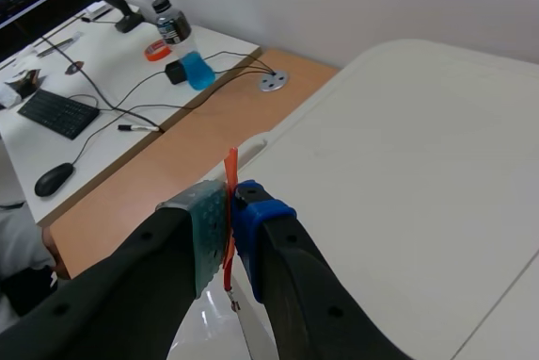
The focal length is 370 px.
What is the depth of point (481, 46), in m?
0.539
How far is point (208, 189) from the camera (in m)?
0.117
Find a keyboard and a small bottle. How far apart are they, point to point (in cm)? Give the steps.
Keyboard: pixel (63, 114), depth ≈ 106.3 cm
Small bottle: pixel (171, 22), depth ≈ 79.9 cm
Offset in the image plane ≈ 41.2 cm
Depth offset = 106.3 − 79.9 = 26.4 cm
Distance = √(offset in the image plane² + depth offset²) = √(41.2² + 26.4²) = 48.9 cm
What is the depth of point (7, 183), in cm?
229.5
